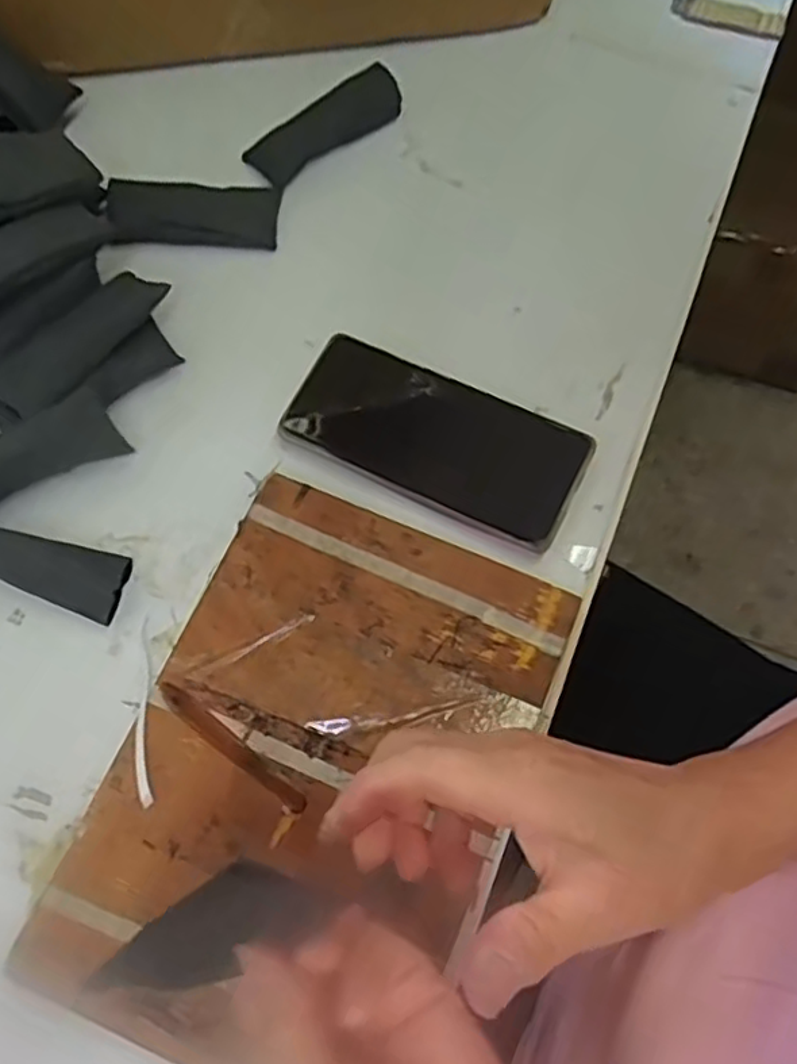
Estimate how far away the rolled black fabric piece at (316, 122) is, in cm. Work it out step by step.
Opposite edges: (255, 170), (397, 82)
True span ≈ 10.6 cm
Span in pixels = √((397 - 255)² + (170 - 82)²) = 167 px
Focal length ≈ 770 px
Depth = focal length × true span / span in pixels = 770 × 10.6 / 167 = 48.9 cm
